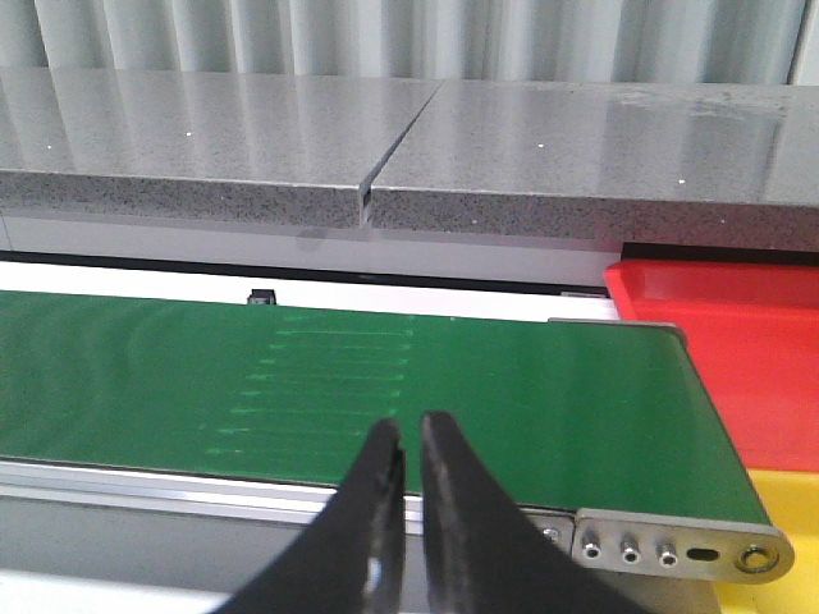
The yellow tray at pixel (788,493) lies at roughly 32.1 cm from the camera.
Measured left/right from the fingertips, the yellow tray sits 18.9 cm right.
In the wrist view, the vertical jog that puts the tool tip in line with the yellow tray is 13.7 cm down.
